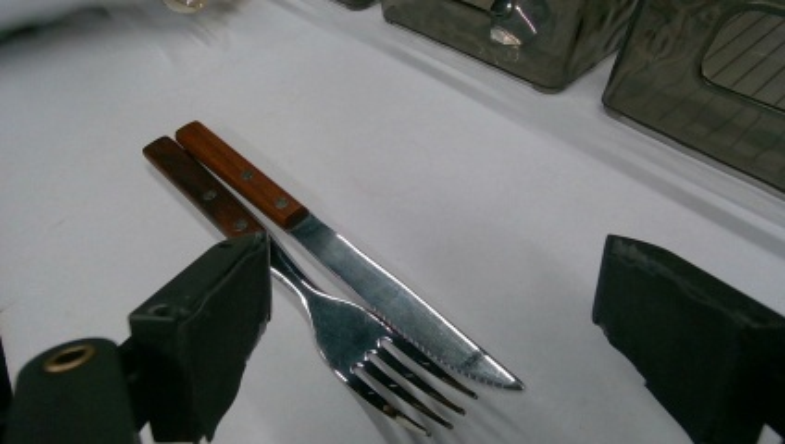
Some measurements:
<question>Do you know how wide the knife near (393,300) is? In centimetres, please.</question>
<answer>1.3 centimetres</answer>
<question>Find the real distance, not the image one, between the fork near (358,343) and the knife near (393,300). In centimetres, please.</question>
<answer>2.0 centimetres</answer>
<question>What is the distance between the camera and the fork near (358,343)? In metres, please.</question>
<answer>0.140 metres</answer>
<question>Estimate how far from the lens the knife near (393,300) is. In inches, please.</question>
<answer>5.9 inches</answer>
